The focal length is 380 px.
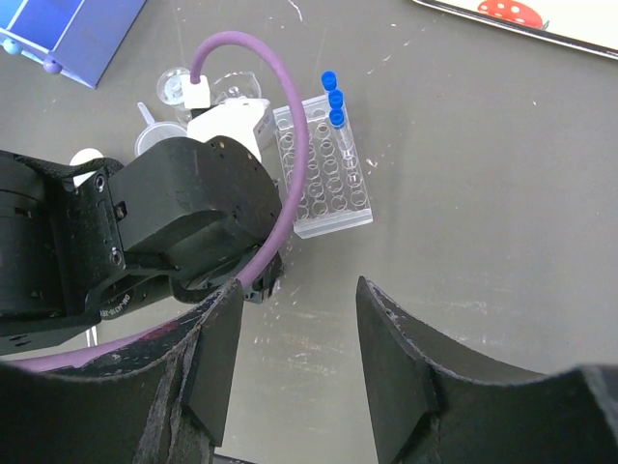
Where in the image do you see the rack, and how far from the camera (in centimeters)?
(323, 174), 40.0 centimeters

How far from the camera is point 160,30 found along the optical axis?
0.486 m

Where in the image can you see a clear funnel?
(154, 140)

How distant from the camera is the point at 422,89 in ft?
1.310

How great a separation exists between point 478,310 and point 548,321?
0.060 metres

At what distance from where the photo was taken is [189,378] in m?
0.079

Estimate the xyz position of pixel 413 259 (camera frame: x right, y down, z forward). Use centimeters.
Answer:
(10.2, 2.4, 37.0)

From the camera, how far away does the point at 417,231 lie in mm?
374

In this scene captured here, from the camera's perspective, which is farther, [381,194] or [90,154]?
[90,154]

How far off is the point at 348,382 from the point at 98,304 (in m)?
0.255

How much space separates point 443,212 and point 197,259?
0.269 m

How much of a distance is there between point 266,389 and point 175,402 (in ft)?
1.075

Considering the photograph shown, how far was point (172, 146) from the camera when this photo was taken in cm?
15.4

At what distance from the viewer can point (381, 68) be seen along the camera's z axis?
1.356ft

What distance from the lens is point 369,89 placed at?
41.2 centimetres

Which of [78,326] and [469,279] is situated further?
[469,279]

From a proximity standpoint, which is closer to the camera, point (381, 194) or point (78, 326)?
point (78, 326)

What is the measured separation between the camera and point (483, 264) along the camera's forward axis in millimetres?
356

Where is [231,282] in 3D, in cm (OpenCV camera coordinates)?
(-2.8, 1.7, 13.7)
